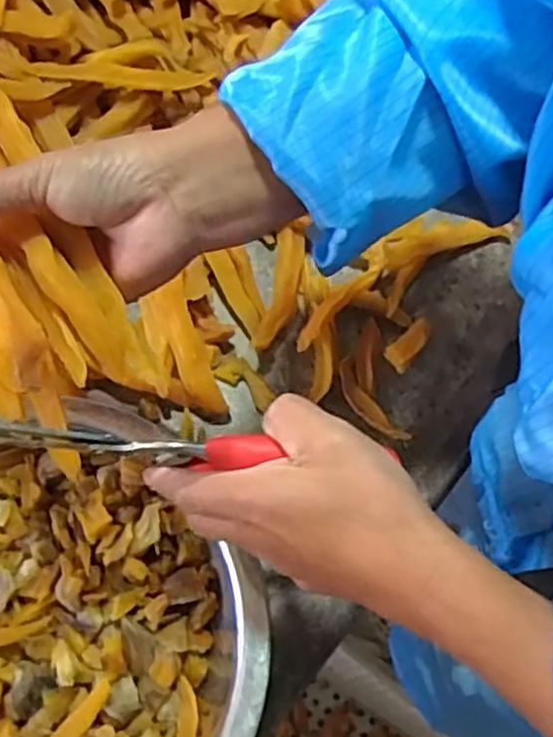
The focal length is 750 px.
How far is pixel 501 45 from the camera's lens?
12.00 inches

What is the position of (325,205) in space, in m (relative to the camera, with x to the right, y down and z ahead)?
(0.020, -0.067, 0.316)

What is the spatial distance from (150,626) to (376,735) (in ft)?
2.757

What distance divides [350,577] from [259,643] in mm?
122

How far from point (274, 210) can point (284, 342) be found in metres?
0.232

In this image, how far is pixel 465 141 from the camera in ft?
1.061

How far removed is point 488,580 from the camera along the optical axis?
28.5 cm

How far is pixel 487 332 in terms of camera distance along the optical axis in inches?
22.23

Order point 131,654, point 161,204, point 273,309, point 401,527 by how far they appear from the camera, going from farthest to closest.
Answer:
point 273,309 > point 131,654 > point 161,204 > point 401,527

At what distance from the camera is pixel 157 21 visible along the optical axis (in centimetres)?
62.1

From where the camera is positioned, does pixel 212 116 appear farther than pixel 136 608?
No

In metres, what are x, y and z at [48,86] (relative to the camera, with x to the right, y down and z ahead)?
(-0.163, -0.200, 0.537)

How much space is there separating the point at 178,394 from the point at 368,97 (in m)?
0.270

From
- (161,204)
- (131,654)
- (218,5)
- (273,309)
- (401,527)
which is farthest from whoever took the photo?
(218,5)

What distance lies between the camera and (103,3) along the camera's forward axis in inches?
24.75

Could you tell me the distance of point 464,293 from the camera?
0.584 m

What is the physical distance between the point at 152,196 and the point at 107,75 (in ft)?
0.976

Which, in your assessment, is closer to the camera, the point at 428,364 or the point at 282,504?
the point at 282,504

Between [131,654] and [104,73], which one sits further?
[104,73]

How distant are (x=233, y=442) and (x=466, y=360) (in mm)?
278

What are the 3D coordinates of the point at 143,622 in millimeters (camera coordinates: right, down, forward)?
(-77, 148, 421)

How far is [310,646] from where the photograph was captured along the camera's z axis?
1.525 feet

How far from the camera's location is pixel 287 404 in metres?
0.321
